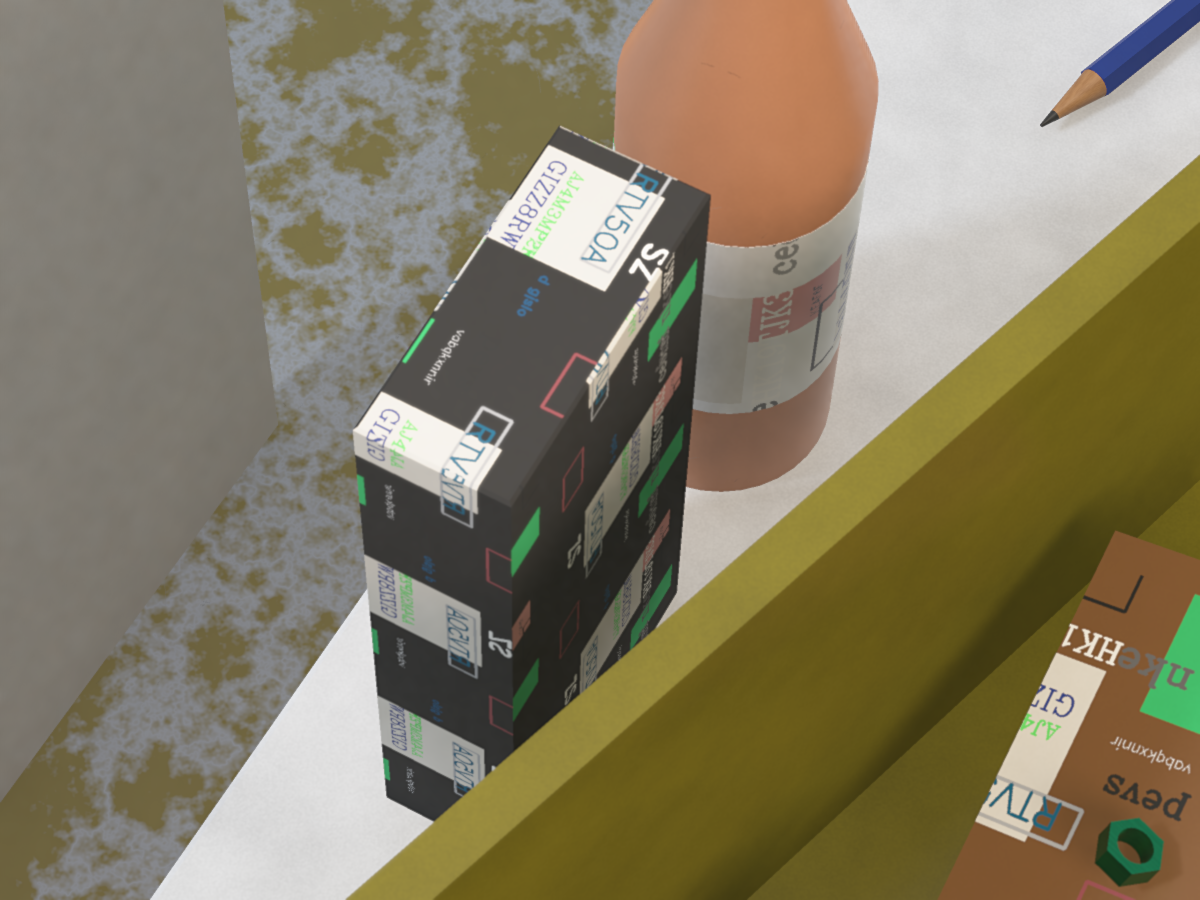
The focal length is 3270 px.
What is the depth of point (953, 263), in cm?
88.9
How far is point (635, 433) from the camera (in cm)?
71.4
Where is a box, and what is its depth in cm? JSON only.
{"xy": [531, 466], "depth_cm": 64.7}
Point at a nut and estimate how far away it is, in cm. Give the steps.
Position in the image: (1139, 842)
Endpoints: (1105, 828), (1153, 876)
Size in the image = √((1153 - 1105)² + (876 - 828)²) = 68 px
Actual size ≈ 1.5 cm
Distance = focal length · actual size / size in the image = 3270 · 1.5 / 68 = 72.1 cm
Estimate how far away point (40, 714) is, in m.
1.660
